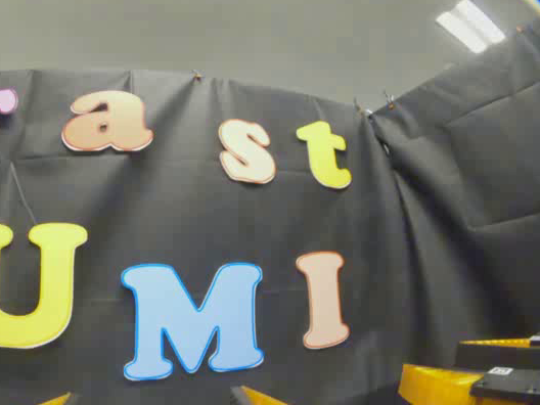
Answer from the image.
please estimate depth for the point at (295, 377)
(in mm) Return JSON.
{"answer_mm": 774}
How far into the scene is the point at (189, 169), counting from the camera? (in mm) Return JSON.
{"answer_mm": 897}
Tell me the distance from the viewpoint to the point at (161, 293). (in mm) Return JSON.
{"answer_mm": 706}
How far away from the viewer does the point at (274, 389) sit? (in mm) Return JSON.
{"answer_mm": 736}
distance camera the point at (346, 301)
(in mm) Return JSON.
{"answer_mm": 944}
